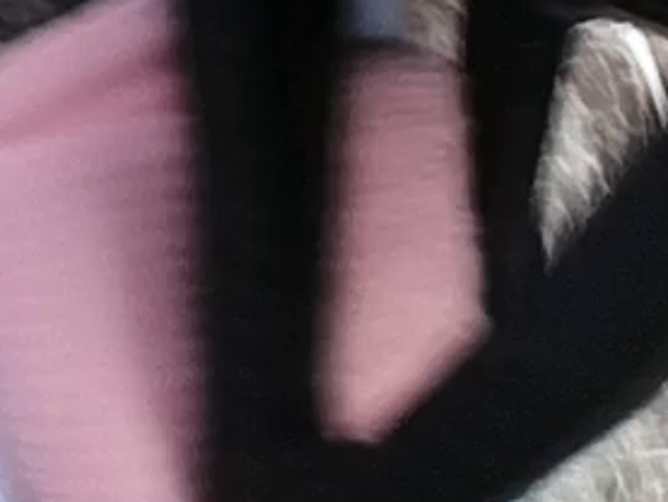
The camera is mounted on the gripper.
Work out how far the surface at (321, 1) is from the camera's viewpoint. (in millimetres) 65 mm.
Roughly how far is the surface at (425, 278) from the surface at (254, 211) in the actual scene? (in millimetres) 24 mm.
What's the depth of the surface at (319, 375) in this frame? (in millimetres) 68 mm.
